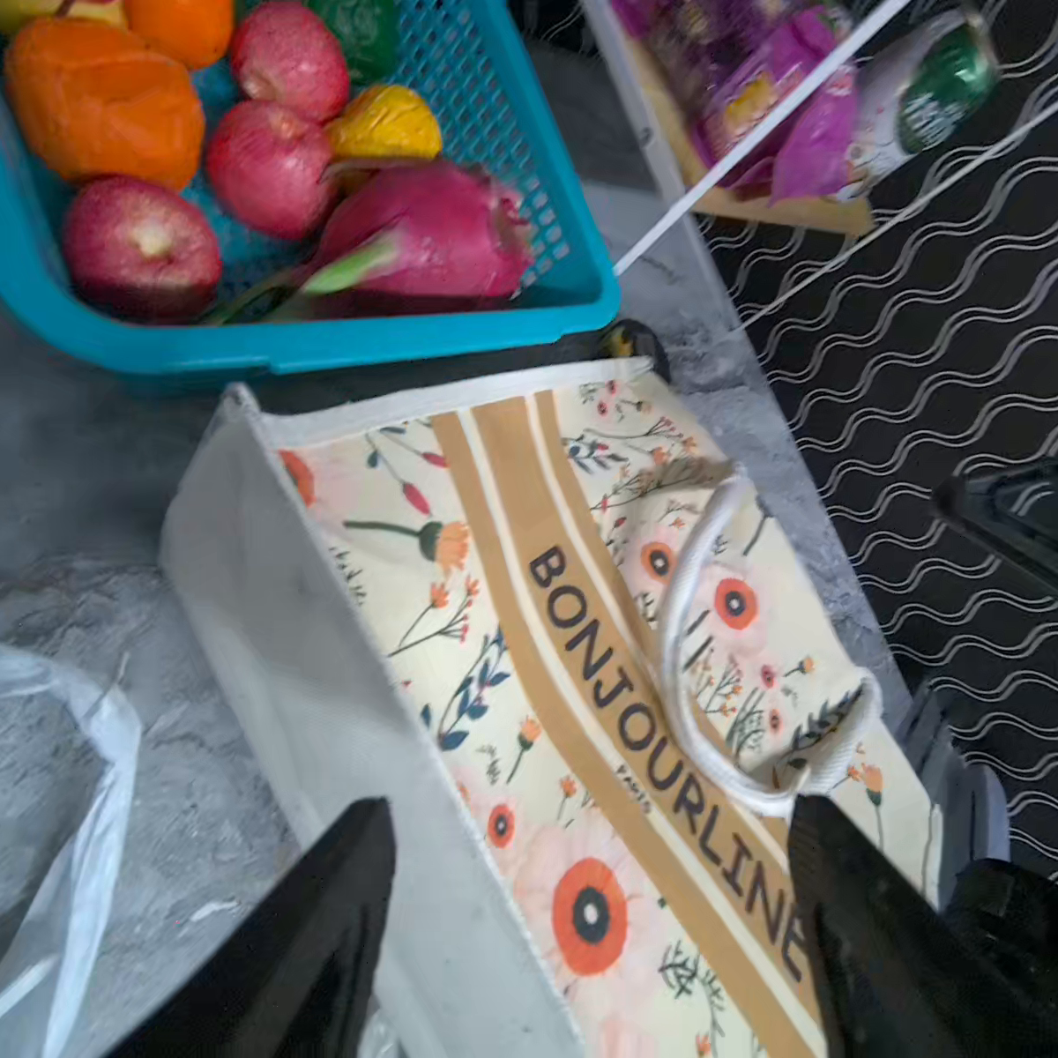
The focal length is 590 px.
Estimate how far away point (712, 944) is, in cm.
23.8
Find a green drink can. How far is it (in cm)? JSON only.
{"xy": [926, 82], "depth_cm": 36.6}
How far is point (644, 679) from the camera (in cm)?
28.6
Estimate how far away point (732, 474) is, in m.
0.373
